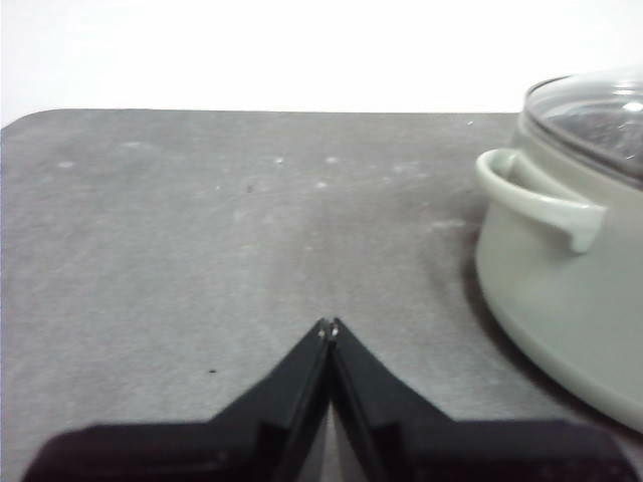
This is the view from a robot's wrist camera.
Quick one: the point at (140, 53) nearer the lens than the point at (191, 360)?
Answer:
No.
the point at (499, 24) further than 0.3 m from cam
Answer:
Yes.
The point at (495, 402) closer than 0.5 m to the lens?
Answer:
Yes.
How far from the point at (191, 360) is the point at (478, 151)? I need it in m. Tell me briefly.
Answer:
The distance is about 0.462 m.
Looking at this photo, what's the depth of the point at (589, 224)? I need it in m. Tell me briefly.
Answer:
I'd estimate 0.203 m.
What's the camera's distance to the point at (478, 151)? I need it in m. Tell me briefly.
Answer:
Around 0.594 m.
Give me the depth of the point at (158, 202). I need it in m. Tell me briefly.
Answer:
I'd say 0.451 m.
